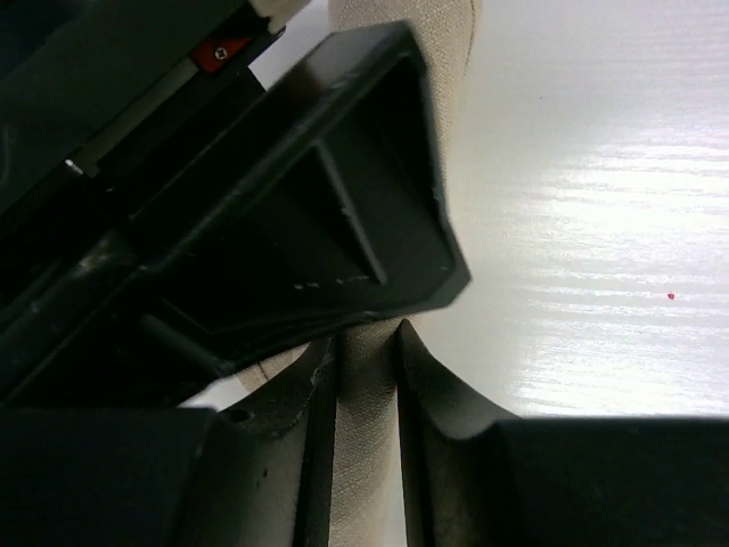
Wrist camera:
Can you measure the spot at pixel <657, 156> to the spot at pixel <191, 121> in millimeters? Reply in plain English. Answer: About 141 mm, straight-line.
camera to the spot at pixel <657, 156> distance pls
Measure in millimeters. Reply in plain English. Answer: The camera is 144 mm from the spot at pixel <657, 156>.
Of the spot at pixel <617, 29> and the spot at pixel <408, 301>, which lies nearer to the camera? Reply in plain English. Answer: The spot at pixel <408, 301> is in front.
